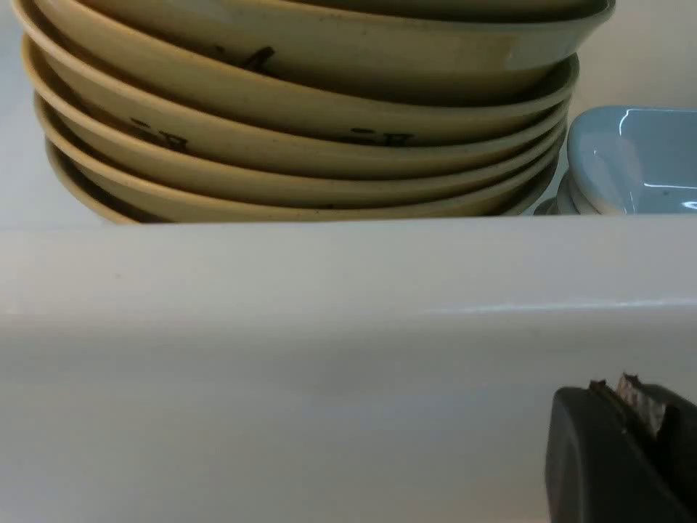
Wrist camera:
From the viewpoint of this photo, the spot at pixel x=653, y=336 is 12 centimeters away.
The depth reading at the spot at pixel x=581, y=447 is 10 centimeters.
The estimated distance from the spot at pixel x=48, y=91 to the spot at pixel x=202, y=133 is 7 centimeters.
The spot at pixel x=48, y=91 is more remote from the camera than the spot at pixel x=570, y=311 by 11 centimeters.
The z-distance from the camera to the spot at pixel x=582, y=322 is 12 centimeters.
